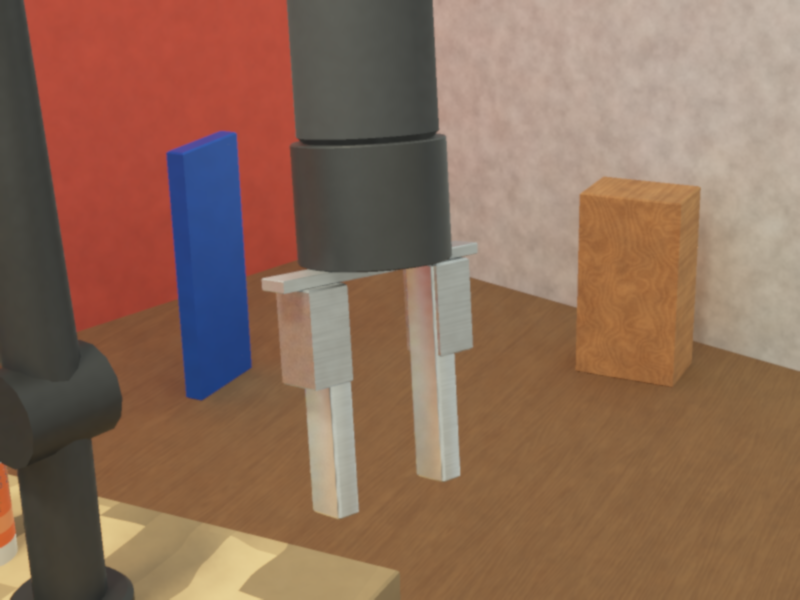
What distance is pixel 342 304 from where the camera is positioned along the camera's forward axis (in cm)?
67.2

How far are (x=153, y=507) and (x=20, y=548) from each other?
1902 millimetres

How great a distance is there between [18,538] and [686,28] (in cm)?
276.7

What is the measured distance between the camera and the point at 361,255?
2.171 feet

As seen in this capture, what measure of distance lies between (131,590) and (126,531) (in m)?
0.15

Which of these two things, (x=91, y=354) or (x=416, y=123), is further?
(x=91, y=354)

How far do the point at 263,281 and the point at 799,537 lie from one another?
2.34m

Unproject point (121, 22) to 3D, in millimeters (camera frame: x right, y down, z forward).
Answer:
(-755, -752, 3808)

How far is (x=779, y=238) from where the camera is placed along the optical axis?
11.482 ft

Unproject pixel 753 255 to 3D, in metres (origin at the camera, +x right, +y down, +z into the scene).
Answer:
(0.897, -0.113, 3.566)

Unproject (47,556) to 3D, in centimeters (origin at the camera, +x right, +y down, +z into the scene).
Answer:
(-23.2, 16.9, 92.6)

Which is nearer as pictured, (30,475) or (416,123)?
(416,123)

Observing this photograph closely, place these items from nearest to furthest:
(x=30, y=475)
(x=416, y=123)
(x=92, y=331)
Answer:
(x=416, y=123)
(x=30, y=475)
(x=92, y=331)

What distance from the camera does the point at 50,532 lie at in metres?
0.92

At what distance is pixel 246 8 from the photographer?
13.478 ft

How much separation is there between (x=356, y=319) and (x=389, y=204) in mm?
3321

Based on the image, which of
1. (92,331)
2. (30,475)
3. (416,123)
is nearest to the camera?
(416,123)

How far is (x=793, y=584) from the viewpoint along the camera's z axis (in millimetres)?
2625

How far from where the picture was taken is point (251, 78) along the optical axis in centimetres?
418.1

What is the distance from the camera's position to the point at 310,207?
2.198 ft

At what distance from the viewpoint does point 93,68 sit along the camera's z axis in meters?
3.78

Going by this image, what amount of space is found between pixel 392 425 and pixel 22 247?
248.7 cm
